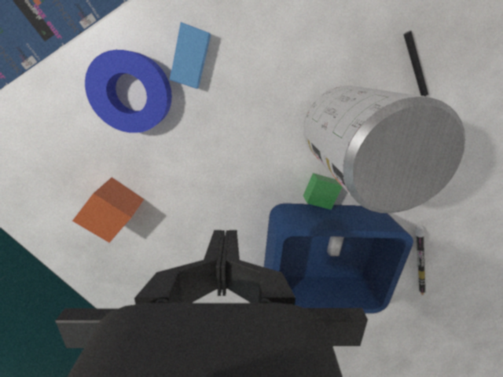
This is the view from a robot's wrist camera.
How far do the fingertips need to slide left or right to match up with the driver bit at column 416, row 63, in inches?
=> 6.4 in to the right
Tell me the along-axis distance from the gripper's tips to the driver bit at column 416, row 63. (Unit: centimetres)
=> 13.2 cm
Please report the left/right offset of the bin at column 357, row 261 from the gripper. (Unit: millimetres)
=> 150 mm to the right
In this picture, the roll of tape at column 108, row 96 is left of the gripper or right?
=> Left
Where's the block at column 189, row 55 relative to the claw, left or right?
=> Left
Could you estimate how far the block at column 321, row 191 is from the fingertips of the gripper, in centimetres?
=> 15.1 cm
